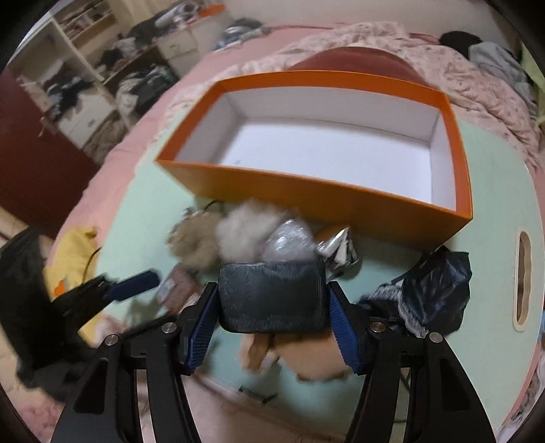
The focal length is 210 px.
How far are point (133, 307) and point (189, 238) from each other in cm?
13.0

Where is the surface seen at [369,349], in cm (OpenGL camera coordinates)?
(3.7, -4.5, -6.3)

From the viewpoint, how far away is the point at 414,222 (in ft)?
0.337

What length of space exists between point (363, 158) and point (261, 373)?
209 mm

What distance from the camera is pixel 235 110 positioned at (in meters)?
0.230

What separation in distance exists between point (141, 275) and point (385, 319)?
0.201 meters

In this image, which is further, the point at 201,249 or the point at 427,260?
the point at 201,249

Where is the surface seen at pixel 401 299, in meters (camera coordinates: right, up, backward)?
(0.078, -0.041, -0.104)

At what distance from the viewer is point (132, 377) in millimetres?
54

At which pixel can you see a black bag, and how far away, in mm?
(436, 293), 87 mm

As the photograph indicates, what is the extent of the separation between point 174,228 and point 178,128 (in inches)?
4.01

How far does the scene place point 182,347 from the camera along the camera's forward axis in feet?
0.215

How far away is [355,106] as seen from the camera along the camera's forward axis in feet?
0.547

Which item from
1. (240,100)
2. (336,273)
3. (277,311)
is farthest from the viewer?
(240,100)

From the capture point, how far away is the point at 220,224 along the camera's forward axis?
14.9 cm

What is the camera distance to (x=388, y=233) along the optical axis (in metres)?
0.133

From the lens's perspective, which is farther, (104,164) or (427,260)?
(104,164)

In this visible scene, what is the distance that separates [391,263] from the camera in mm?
141

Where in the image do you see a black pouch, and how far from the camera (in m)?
[273,296], 0.101 m
